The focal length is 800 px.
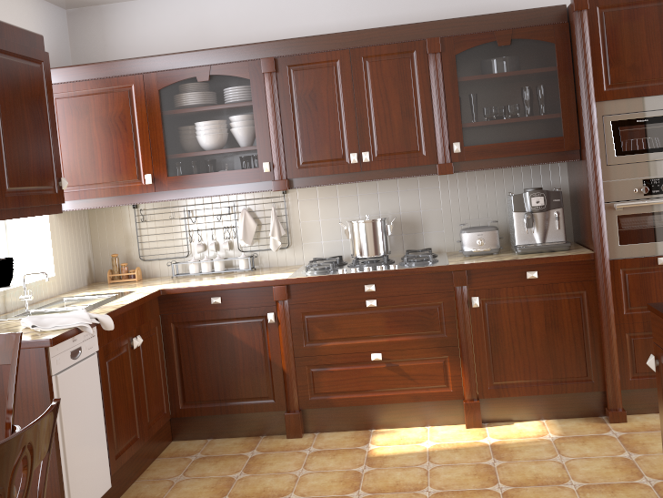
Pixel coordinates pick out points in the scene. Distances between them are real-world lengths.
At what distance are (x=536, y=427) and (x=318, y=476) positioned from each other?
43.8 inches

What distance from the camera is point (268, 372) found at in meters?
4.16

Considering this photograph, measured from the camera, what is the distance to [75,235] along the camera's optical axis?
459 centimetres

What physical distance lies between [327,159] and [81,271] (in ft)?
5.32

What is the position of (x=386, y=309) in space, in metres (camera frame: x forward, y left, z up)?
(4.06, -0.27, -0.30)

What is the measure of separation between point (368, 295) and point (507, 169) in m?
1.12

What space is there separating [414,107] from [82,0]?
6.64 ft

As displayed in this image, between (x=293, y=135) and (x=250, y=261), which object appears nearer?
(x=293, y=135)

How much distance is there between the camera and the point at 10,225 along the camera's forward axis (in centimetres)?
430

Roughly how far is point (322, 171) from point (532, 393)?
4.99 ft

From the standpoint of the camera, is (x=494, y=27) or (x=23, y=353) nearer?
(x=23, y=353)

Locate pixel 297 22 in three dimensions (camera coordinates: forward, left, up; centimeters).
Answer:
(454, 19, 130)

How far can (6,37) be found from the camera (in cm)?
311

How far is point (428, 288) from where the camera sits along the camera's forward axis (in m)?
4.02

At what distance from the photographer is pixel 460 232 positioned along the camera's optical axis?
4.23 m

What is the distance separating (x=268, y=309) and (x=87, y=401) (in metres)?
1.14

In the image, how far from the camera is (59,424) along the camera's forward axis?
9.92 feet

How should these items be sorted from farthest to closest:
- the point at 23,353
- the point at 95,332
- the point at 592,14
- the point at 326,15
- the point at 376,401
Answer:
1. the point at 326,15
2. the point at 376,401
3. the point at 592,14
4. the point at 95,332
5. the point at 23,353

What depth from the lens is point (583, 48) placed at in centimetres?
375

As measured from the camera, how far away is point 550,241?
163 inches

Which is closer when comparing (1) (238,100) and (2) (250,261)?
(1) (238,100)

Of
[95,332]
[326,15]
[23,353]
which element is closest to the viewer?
[23,353]

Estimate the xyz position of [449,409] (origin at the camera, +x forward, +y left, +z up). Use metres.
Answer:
(4.09, -0.59, -0.80)
